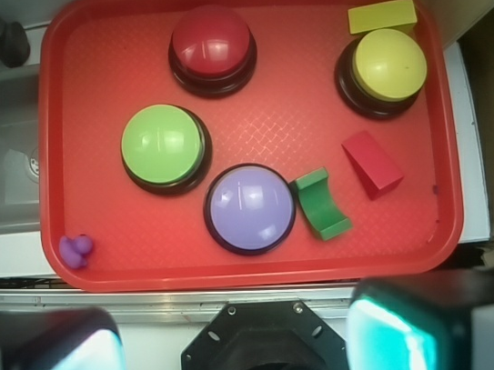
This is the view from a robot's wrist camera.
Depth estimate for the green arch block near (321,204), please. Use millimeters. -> About 292 millimeters
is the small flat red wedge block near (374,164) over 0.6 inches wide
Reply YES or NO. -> YES
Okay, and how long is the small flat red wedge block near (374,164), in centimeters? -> About 6.5 centimeters
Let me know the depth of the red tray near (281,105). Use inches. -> About 12.0 inches
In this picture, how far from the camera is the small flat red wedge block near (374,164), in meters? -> About 0.289 meters
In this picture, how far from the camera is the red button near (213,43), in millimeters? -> About 273 millimeters
